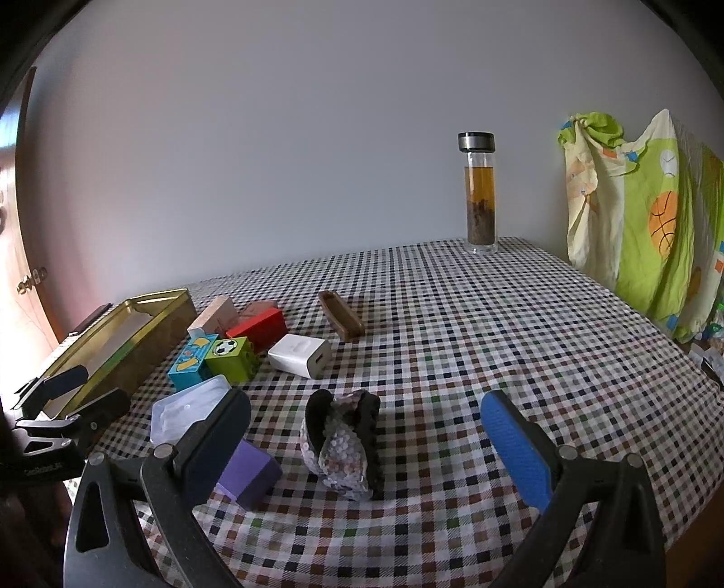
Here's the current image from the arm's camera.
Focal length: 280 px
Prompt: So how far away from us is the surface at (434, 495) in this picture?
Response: 12.5 centimetres

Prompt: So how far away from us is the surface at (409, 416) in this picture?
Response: 18.1 centimetres

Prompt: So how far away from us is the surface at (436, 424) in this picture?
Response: 17.2 centimetres

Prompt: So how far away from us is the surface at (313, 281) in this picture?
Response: 43.5 centimetres

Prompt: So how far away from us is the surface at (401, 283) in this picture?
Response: 38.0 centimetres

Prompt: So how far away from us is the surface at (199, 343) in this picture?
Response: 24.6 centimetres

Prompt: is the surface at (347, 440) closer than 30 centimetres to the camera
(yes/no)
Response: yes

